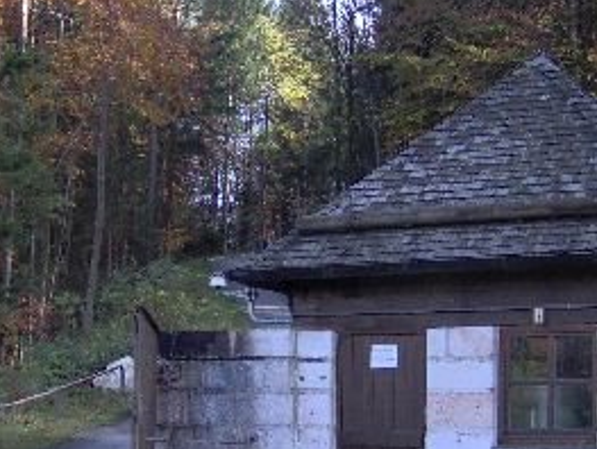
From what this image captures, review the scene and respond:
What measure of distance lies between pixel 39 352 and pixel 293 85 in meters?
24.6

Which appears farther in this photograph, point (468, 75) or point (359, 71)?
point (359, 71)

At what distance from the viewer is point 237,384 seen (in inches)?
470

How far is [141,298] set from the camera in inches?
1270

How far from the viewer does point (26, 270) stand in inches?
1285

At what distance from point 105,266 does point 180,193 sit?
26.7 feet

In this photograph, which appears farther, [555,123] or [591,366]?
[555,123]

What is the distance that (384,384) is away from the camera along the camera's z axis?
11729 millimetres

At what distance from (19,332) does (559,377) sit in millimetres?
21750

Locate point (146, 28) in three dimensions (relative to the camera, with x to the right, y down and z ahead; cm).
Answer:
(-374, -480, 3190)

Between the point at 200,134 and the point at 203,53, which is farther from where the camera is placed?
the point at 200,134

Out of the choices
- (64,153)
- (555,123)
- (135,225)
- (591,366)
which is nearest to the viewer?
(591,366)

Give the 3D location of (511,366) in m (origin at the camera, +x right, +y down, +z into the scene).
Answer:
(1.86, 1.24, 11.35)

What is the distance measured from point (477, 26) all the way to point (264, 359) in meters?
18.0

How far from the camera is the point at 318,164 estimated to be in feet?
155

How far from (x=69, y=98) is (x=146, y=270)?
6.35 meters

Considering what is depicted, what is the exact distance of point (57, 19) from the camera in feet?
112

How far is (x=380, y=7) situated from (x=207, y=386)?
30258 mm

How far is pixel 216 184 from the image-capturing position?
5042cm

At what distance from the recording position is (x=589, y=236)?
11286 millimetres

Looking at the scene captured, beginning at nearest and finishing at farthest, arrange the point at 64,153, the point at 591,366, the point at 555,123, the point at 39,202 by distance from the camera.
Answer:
the point at 591,366, the point at 555,123, the point at 39,202, the point at 64,153

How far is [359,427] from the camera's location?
11.7 meters

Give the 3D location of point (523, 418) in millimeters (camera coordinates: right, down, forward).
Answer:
(1956, 1693, 11275)
